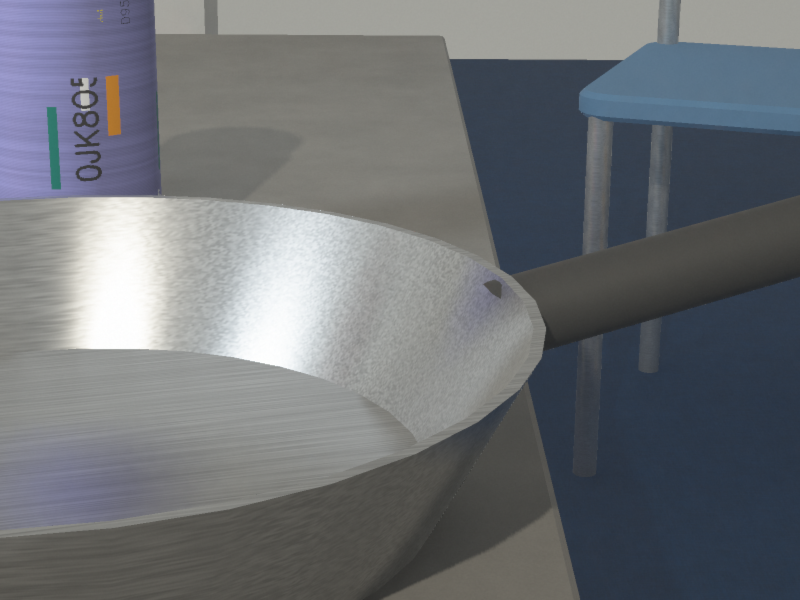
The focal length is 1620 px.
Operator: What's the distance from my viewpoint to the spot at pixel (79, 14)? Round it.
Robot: Around 53 centimeters.
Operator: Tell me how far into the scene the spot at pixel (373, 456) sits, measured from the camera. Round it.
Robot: Somewhere near 41 centimeters.
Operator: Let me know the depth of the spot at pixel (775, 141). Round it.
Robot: 373 centimeters from the camera.
